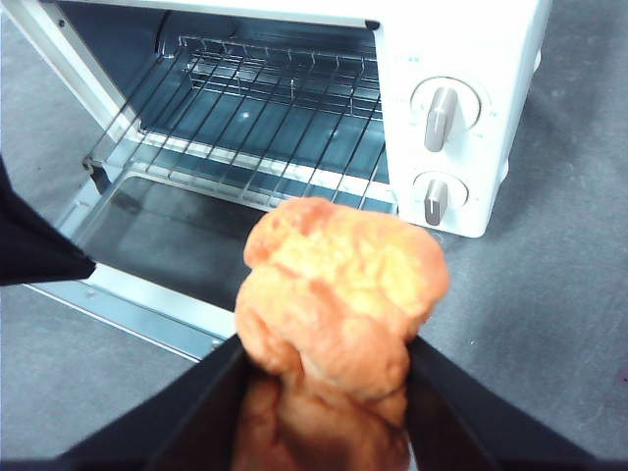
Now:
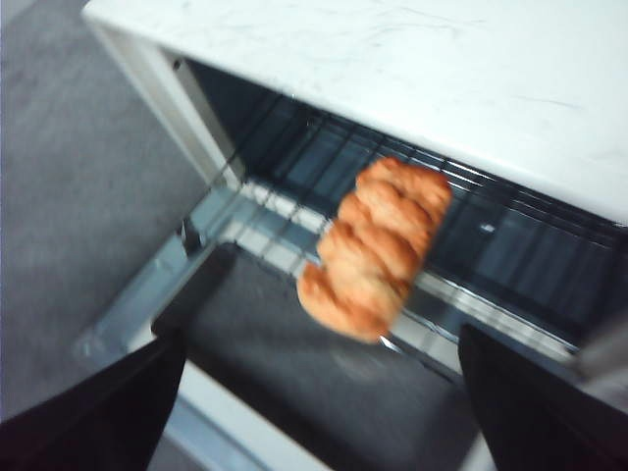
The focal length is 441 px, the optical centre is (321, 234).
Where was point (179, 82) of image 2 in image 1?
[65, 39]
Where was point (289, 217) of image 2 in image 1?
[183, 151]
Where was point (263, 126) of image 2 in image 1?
[148, 84]
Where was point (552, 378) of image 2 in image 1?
on the gripper
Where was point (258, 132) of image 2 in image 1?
[145, 89]
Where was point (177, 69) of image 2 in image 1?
[62, 28]
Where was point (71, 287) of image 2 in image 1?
hidden
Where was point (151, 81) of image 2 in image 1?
[45, 41]
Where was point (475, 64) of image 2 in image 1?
out of view
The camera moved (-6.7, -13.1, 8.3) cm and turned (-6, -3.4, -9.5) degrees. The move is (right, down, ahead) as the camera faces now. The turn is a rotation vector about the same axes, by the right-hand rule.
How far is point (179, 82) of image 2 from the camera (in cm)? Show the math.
In image 1: (65, 39)
Lens distortion: small
With the camera's turn undone = (65, 39) rotated by (6, 3.4, 9.5) degrees = (125, -51)
Parallax in y = -51 - 82 = -133 px
Pixels from centre = -51 - 234 = -285 px
Depth = (focal length × move down - pixels from centre × move ahead) / parallax = (441 × (-13.1) - (-285) × 8.3) / (-133) = (-5777.1 - (-2365.5)) / (-133) = -3411.6 / (-133) = 25.7 cm
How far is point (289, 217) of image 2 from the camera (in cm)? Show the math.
In image 1: (183, 151)
Lens distortion: small
With the camera's turn undone = (183, 151) rotated by (6, 3.4, 9.5) degrees = (227, 84)
Parallax in y = 84 - 217 = -133 px
Pixels from centre = 84 - 234 = -150 px
Depth = (focal length × move down - pixels from centre × move ahead) / parallax = (441 × (-13.1) - (-150) × 8.3) / (-133) = (-5777.1 - (-1245)) / (-133) = -4532.1 / (-133) = 34.1 cm
